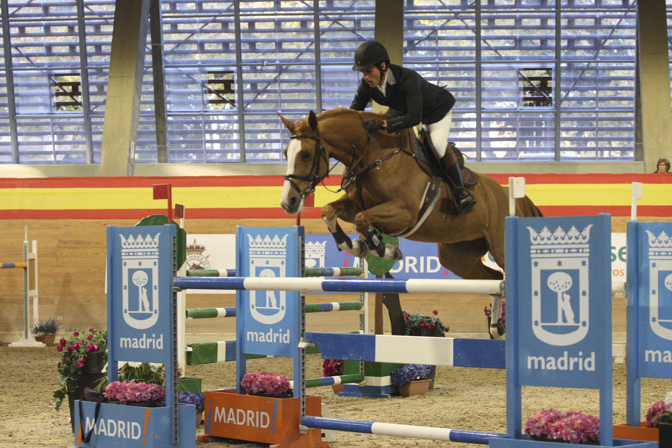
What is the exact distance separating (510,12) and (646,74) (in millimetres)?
2905

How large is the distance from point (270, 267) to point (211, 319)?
6.81 meters

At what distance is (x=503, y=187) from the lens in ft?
24.4

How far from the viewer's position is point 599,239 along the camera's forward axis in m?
3.64

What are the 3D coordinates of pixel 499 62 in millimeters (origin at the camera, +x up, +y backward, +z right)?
(2857, -21500, 2884)

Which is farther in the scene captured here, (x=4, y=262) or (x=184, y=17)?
(x=184, y=17)

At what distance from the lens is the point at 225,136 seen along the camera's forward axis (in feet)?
74.4

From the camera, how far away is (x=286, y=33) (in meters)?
22.0

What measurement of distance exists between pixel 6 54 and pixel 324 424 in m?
18.8

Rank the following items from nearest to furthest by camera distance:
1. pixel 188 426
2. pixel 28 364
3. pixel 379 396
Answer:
1. pixel 188 426
2. pixel 379 396
3. pixel 28 364

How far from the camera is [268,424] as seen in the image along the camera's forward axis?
5.68 m

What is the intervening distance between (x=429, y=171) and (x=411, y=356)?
2.10 metres

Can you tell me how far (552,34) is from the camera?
21.6 meters

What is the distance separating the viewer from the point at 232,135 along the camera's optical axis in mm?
22641

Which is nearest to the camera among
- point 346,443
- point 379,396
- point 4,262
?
point 346,443

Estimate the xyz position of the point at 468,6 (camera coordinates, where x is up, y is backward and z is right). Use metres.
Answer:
(3.84, -21.48, 2.35)

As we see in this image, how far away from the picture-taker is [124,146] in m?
19.5

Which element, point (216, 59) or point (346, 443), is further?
point (216, 59)

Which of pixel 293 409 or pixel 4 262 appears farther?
pixel 4 262

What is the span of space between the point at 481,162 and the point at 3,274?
1056 centimetres

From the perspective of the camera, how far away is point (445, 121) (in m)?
6.53

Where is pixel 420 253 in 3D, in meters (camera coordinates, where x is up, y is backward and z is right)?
(-0.29, -12.19, 0.85)

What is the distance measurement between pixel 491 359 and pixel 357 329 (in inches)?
342
